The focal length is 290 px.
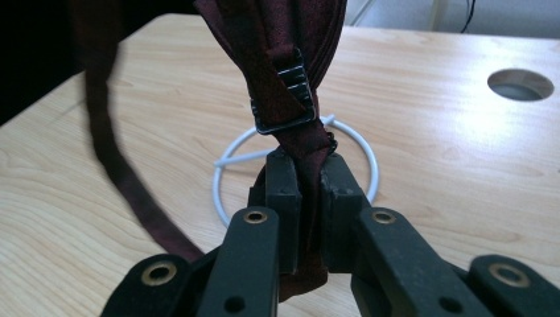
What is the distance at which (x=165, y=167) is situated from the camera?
0.27 meters

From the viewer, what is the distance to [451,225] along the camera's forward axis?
0.19 m

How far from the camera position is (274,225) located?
2.73 inches

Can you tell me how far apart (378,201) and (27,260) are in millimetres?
284

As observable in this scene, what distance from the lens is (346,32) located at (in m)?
0.37

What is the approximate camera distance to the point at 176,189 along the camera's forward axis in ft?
0.83

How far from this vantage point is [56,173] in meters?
0.29

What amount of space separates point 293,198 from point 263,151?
17.2cm

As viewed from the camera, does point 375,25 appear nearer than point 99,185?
No

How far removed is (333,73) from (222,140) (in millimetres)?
145

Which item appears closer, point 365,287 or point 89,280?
point 365,287

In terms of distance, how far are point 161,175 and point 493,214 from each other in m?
0.27

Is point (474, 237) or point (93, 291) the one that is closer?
point (474, 237)

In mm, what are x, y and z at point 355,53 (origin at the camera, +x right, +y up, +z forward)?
(90, 123, 337)

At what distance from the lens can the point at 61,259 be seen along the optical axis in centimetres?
22.7

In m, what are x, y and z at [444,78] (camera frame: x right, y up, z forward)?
(0.164, 0.079, 0.283)

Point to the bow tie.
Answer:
[291, 60]

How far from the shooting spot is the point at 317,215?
91 millimetres
